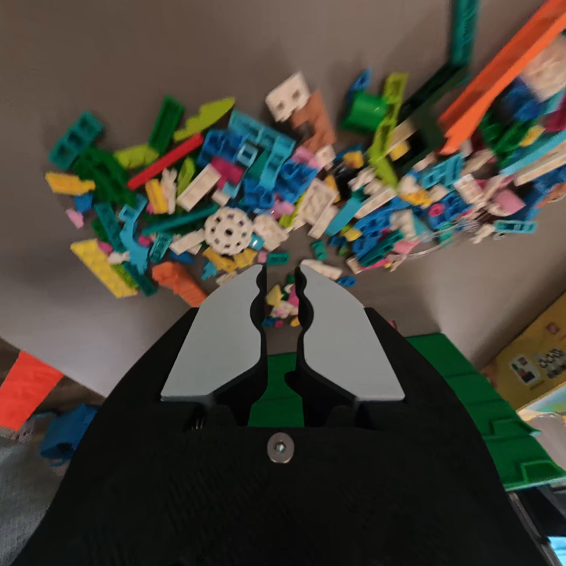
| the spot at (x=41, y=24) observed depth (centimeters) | 9.0 |
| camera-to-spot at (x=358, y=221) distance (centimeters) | 14.6 |
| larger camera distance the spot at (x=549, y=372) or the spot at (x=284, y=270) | spot at (x=549, y=372) |
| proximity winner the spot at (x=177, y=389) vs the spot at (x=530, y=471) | spot at (x=177, y=389) |
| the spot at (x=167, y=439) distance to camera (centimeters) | 5.1 |
